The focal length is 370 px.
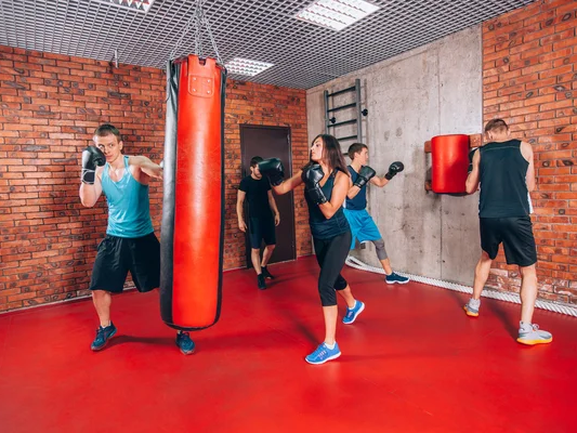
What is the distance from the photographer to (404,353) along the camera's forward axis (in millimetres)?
2554

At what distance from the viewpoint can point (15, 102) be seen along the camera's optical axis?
12.7ft

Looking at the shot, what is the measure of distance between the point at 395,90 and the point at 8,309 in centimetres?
499

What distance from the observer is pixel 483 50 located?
3.62 meters

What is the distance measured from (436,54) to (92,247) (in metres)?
4.44

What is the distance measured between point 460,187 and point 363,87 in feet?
7.23

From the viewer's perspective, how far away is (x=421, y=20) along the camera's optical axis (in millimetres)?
3505

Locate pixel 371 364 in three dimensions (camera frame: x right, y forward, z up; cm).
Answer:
(55, 242, -97)

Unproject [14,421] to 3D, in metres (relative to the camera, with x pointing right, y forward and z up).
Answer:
(-1.45, 1.98, -1.09)

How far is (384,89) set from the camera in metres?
4.71

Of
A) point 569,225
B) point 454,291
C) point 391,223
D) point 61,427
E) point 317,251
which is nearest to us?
point 61,427

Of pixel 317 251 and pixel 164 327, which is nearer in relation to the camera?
pixel 317 251

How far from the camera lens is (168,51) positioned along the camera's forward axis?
4.10 metres

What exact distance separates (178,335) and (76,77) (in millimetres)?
3210

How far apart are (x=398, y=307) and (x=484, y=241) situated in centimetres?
101

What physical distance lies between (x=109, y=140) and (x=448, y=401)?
266 cm

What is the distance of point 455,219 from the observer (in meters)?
3.99

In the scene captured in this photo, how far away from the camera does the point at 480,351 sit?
99.6 inches

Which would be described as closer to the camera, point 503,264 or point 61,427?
point 61,427

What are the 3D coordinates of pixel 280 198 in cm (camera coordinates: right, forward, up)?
(-12, 584, 28)

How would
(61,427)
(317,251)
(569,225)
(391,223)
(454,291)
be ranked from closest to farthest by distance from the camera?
(61,427) < (317,251) < (569,225) < (454,291) < (391,223)

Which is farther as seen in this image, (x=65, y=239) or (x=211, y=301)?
(x=65, y=239)

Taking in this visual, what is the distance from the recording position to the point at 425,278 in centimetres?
425
